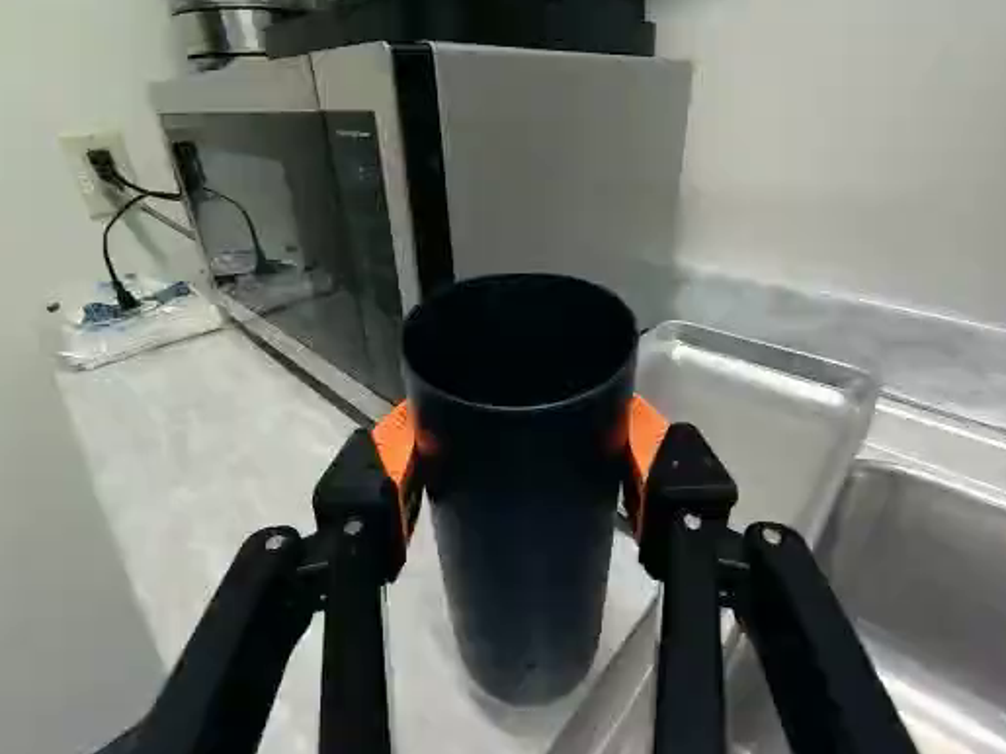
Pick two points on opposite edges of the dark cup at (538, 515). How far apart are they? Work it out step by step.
True size: about 16.8 cm
Opposite edges: (527, 274), (548, 702)
Size in the image = sqrt((548 - 527)^2 + (702 - 274)^2) = 429 px
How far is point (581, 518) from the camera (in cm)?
13.8
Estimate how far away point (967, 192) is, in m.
0.42
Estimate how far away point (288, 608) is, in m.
0.11
